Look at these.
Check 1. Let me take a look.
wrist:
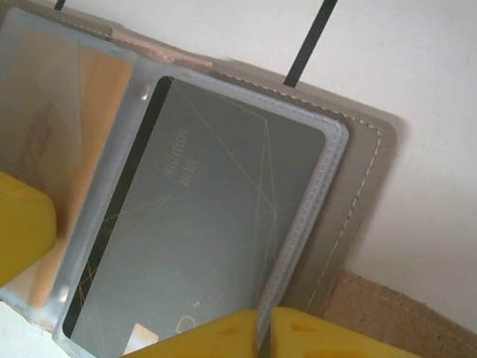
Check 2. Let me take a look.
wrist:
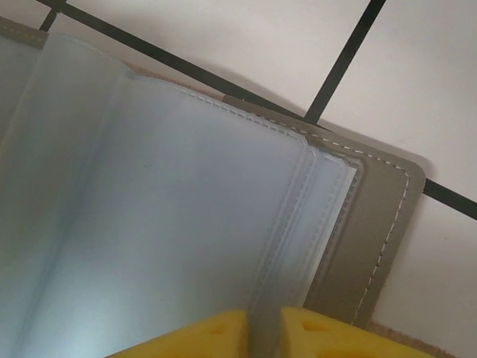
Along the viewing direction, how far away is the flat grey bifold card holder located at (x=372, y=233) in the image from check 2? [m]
0.095 m
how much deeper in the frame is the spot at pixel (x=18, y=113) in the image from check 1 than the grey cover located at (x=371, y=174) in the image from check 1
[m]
0.038 m
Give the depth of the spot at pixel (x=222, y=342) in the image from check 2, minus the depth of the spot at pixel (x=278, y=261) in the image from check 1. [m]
-0.027 m
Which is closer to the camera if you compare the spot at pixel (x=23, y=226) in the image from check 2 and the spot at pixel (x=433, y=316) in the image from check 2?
the spot at pixel (x=433, y=316) in the image from check 2
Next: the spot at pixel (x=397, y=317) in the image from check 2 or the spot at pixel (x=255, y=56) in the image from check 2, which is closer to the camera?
the spot at pixel (x=397, y=317) in the image from check 2
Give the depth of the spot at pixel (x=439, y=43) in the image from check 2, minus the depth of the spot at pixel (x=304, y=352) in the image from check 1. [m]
0.032 m
